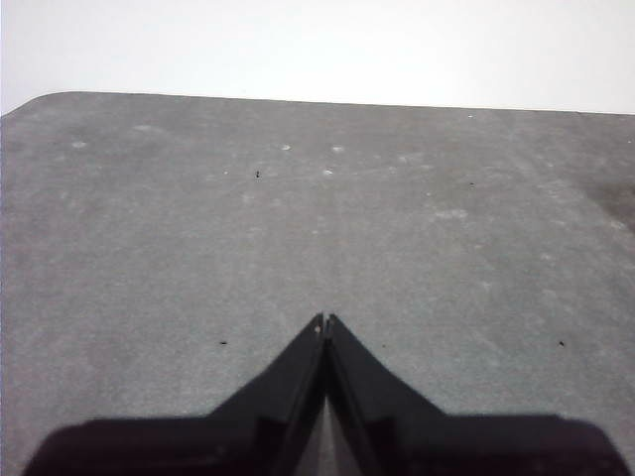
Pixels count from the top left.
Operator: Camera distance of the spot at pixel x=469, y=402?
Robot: about 25.4 cm
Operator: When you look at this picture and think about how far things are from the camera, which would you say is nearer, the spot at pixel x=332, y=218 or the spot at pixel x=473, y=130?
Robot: the spot at pixel x=332, y=218
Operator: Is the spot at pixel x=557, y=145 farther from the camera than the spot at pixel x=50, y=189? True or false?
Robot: true
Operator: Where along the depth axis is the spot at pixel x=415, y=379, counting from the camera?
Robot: about 26.5 cm
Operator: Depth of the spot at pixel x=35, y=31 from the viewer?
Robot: about 63.2 cm
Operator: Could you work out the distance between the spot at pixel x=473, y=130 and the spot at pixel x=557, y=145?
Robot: about 10.9 cm
